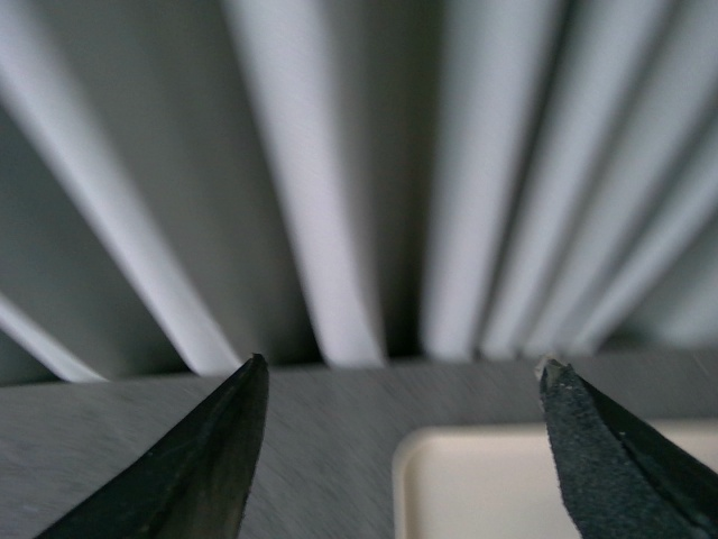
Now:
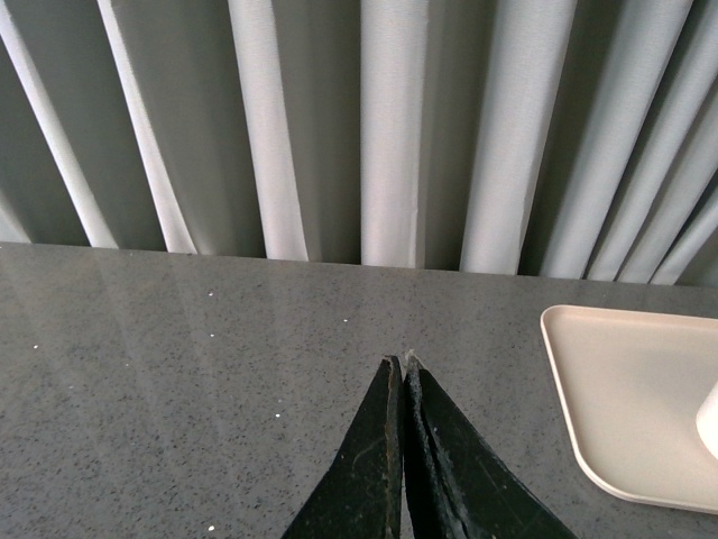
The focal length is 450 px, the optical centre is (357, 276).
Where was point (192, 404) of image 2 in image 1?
out of view
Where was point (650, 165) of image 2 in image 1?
[537, 246]
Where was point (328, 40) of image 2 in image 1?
out of view
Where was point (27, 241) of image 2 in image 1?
out of view
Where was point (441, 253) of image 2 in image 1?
[284, 342]
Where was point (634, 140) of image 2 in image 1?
[506, 222]
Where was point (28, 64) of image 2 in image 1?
out of view
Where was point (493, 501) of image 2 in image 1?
on the gripper
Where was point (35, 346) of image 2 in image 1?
out of view
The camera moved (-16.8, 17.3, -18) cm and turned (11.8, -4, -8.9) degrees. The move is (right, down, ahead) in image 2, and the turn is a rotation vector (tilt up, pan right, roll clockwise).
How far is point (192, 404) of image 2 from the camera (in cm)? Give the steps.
In image 1: out of view, so can't triangulate
Depth by eye ≈ 39.1 cm
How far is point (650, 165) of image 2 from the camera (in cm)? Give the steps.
In image 1: (537, 246)
Lens distortion: small
With the camera's turn undone = (537, 246) rotated by (-11.8, 4, 8.9) degrees = (573, 372)
Shift in y = 372 − 165 = 207 px
Pixels from centre = 372 − 276 = 96 px
Depth = (focal length × move down − pixels from centre × move ahead) / shift = (450 × 17.3 − 96 × (-18)) / 207 = (7785 − (-1728)) / 207 = 9513 / 207 = 46.0 cm
